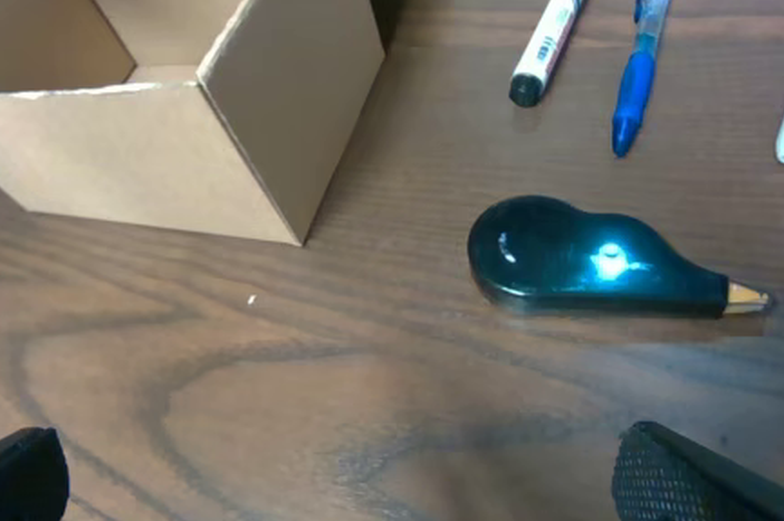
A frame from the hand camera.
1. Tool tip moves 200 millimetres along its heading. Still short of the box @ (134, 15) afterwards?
Yes.
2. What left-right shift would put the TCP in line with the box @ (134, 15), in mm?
129 millimetres to the left.
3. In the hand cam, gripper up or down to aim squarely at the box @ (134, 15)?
Up.
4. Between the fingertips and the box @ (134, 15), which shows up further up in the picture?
The box @ (134, 15).
